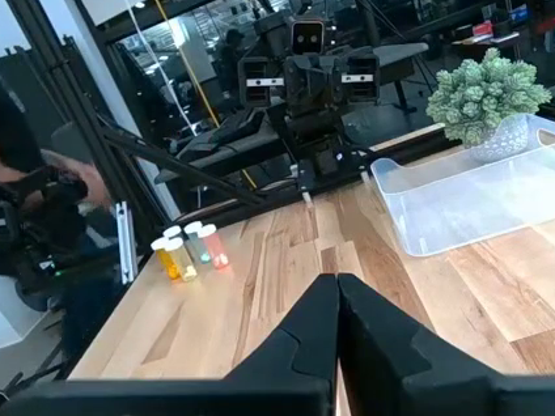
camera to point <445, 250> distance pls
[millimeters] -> 430 mm.
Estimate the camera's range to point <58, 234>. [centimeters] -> Maybe 85.1 cm.
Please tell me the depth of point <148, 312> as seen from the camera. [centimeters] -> Around 56.7 cm.
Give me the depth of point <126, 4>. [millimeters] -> About 3526 mm.
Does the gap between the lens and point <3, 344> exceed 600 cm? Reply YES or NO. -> NO.
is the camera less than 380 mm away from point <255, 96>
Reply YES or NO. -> NO.
